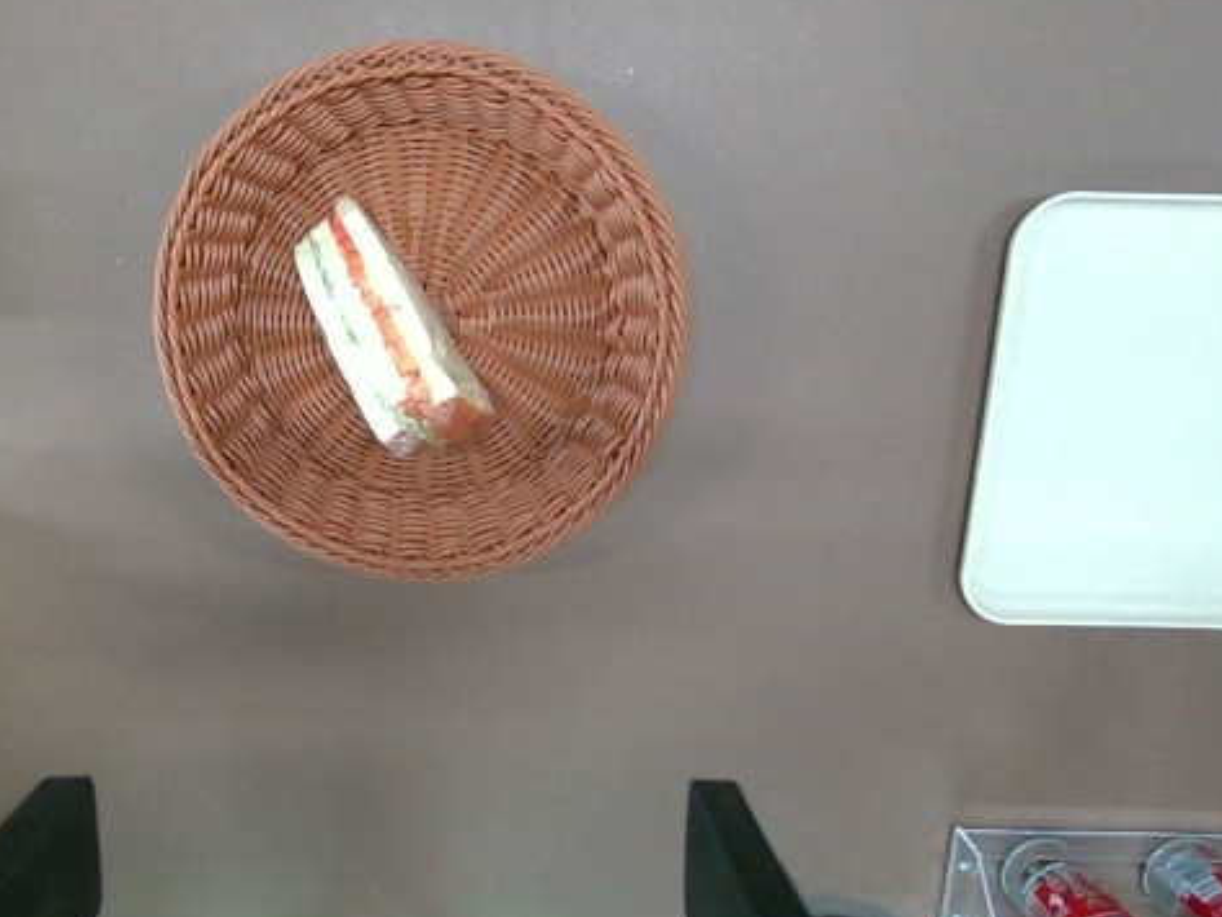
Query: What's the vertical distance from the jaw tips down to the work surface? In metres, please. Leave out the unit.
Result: 0.465
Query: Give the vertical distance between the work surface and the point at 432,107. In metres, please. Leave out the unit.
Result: 0.027
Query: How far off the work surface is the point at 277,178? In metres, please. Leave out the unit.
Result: 0.019
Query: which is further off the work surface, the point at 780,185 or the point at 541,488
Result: point at 541,488
